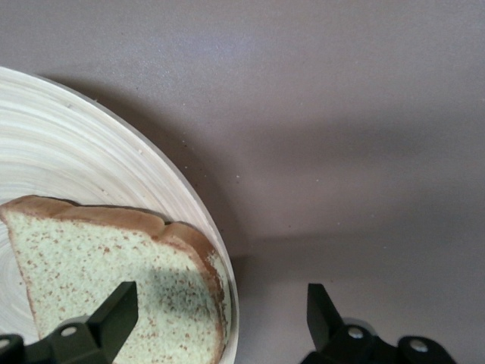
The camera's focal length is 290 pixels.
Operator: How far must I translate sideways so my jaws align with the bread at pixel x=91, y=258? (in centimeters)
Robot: Left by 7.6 centimeters.
